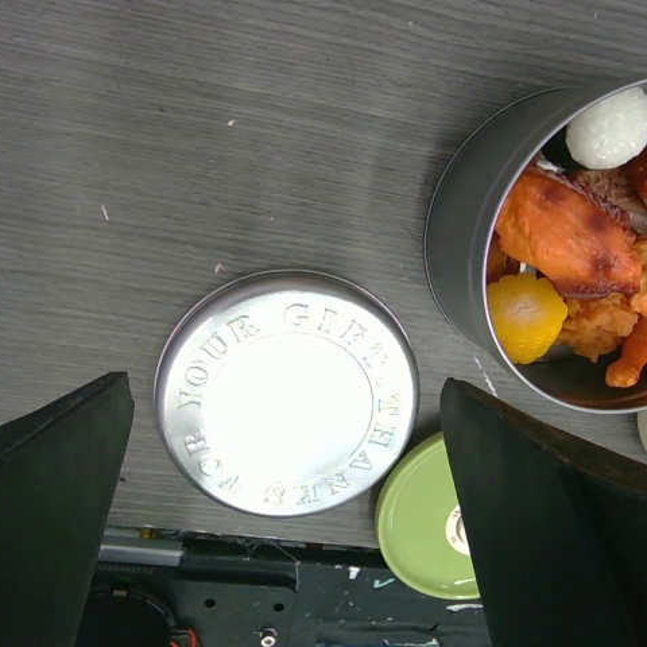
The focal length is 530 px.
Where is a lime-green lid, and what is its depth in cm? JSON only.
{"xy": [419, 525], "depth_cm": 29.3}
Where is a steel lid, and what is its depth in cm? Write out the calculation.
Pixel: (287, 378)
Opposite edges: (155, 393), (417, 393)
Apparent size = 417 - 155 = 262 px
Actual size ≈ 13.0 cm
Distance = focal length * actual size / apparent size = 530 * 13.0 / 262 = 26.3 cm
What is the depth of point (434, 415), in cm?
28.6
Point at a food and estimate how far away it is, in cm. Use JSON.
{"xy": [611, 131], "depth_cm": 19.9}
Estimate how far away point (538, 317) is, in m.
0.227
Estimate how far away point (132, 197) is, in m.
0.236
